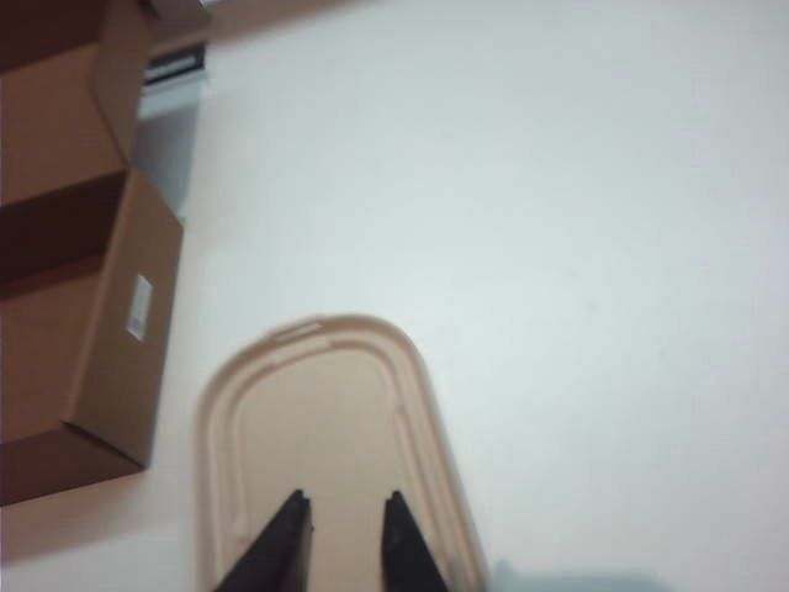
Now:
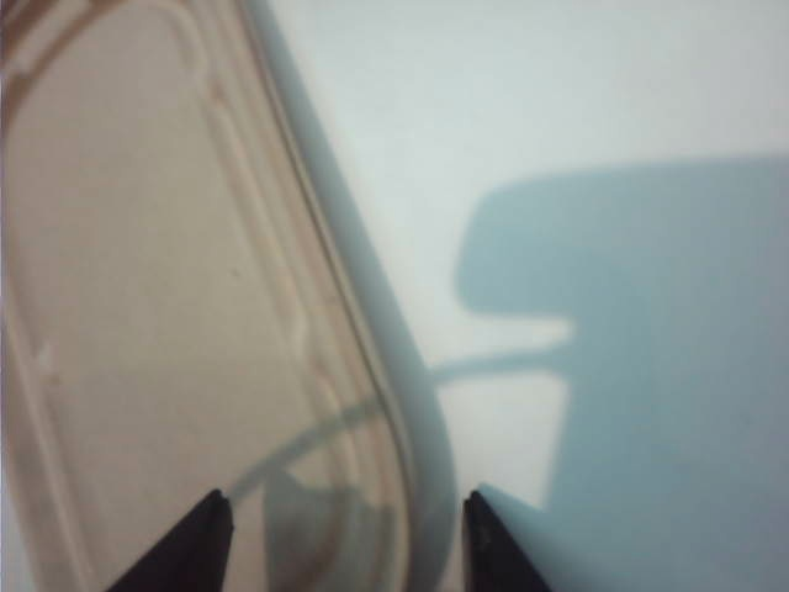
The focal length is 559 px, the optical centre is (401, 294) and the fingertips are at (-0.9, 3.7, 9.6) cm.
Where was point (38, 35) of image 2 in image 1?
[291, 349]
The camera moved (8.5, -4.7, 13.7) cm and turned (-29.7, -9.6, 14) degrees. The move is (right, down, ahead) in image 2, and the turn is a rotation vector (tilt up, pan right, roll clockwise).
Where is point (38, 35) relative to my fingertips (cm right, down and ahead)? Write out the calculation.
Match in image 1: (291, 349)
Lens distortion: small
Corrected for the turn = (291, 349) rotated by (29.7, 9.6, -14) degrees = (362, 64)
Shift in x = 362 − 38 = 324 px
Pixels from centre = 362 − 401 = -39 px
Depth = (focal length × move right − pixels from centre × move ahead) / shift = (559 × 8.5 − (-39) × 13.7) / 324 = (4751.5 − (-534.3)) / 324 = 5285.8 / 324 = 16.3 cm
Right of the camera = (x − centre x) × depth / focal length = (38 − 401) × 16.3 / 559 = -10.6 cm
Down from the camera = (y − centre y) × depth / focal length = (35 − 294) × 16.3 / 559 = -7.6 cm
Offset = (right, down, depth) − fingertips = (-10.6, -7.6, 16.3) − (-0.9, 3.7, 9.6) = (-9.7, -11.3, 6.7) cm
Between the fingers? no
